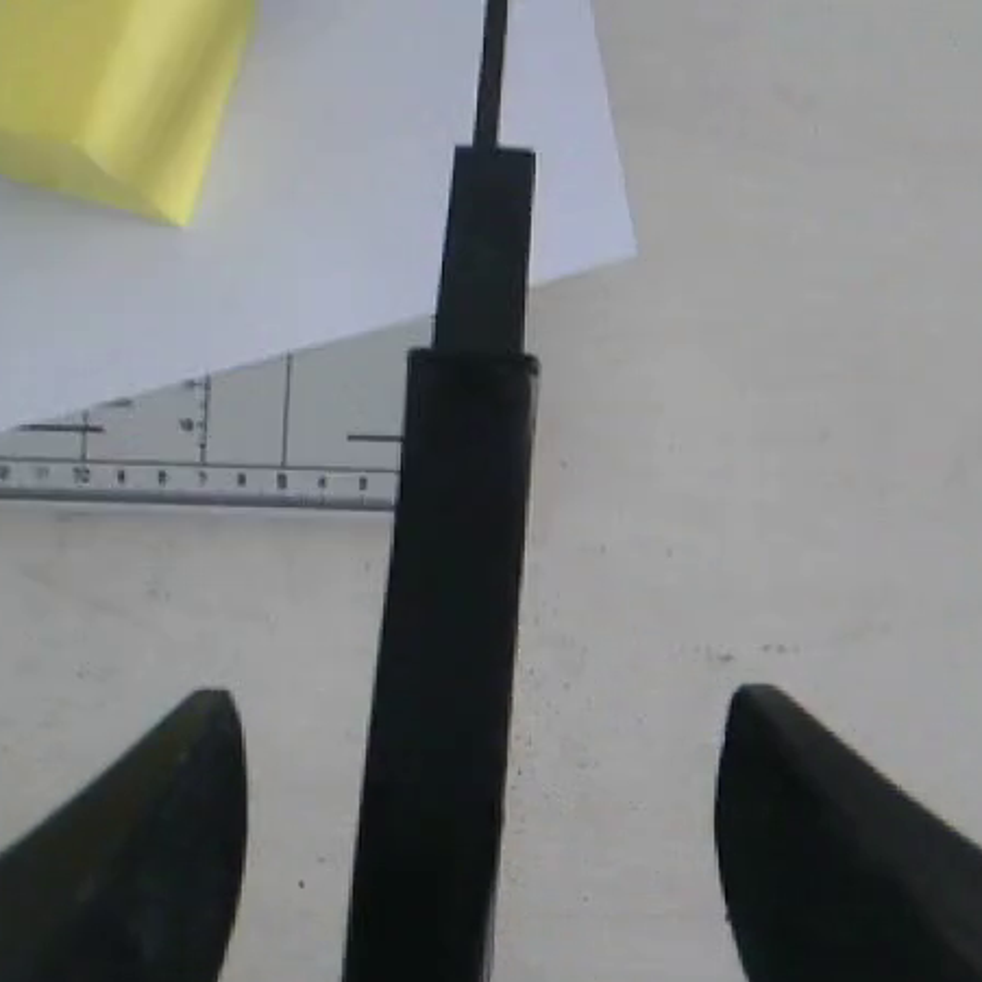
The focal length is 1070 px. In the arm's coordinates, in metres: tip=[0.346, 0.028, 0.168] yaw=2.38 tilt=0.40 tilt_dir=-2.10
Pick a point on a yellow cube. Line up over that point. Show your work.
Yellow cube: at (33, 77)
Spot straight below the gripper: (532, 616)
Offset right in the picture ≈ -0.098 m
Offset up in the picture ≈ 0.112 m
Picture right, in the arm's axes = (cos(yaw), sin(yaw)) = (cos(2.38), sin(2.38)) = (-0.724, 0.690)
Picture up, in the arm's axes = (-sin(yaw), cos(yaw)) = (-0.690, -0.724)
Move = offset right * picture right + offset up * picture up = -0.098 * (-0.724, 0.690) + 0.112 * (-0.690, -0.724) = (-0.006, -0.149) m
Target = tip + move = (0.346, 0.028) + (-0.006, -0.149) = (0.340, -0.121) m
Distance to move = sqrt((-0.006)^2 + (-0.149)^2) = 0.149 m
Lined up already (within 0.02 m)? 0.149 >= 0.02, so no
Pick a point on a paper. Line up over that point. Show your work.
Paper: at (229, 240)
Spot straight below the gripper: (532, 616)
Offset right in the picture ≈ -0.078 m
Offset up in the picture ≈ 0.095 m
Picture right, in the arm's axes = (cos(yaw), sin(yaw)) = (cos(2.38), sin(2.38)) = (-0.724, 0.690)
Picture up, in the arm's axes = (-sin(yaw), cos(yaw)) = (-0.690, -0.724)
Move = offset right * picture right + offset up * picture up = -0.078 * (-0.724, 0.690) + 0.095 * (-0.690, -0.724) = (-0.009, -0.123) m
Target = tip + move = (0.346, 0.028) + (-0.009, -0.123) = (0.337, -0.095) m
Distance to move = sqrt((-0.009)^2 + (-0.123)^2) = 0.123 m
Lined up already (within 0.02 m)? 0.123 >= 0.02, so no
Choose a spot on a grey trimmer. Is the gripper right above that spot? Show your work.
Grey trimmer: at (120, 445)
Spot straight below the gripper: (532, 616)
Offset right in the picture ≈ -0.103 m
Offset up in the picture ≈ 0.043 m
Picture right, in the arm's axes = (cos(yaw), sin(yaw)) = (cos(2.38), sin(2.38)) = (-0.724, 0.690)
Picture up, in the arm's axes = (-sin(yaw), cos(yaw)) = (-0.690, -0.724)
Move = offset right * picture right + offset up * picture up = -0.103 * (-0.724, 0.690) + 0.043 * (-0.690, -0.724) = (0.045, -0.102) m
Target = tip + move = (0.346, 0.028) + (0.045, -0.102) = (0.391, -0.074) m
Distance to move = sqrt(0.045^2 + (-0.102)^2) = 0.111 m
Lined up (within 0.02 m)? 0.111 >= 0.02, so no
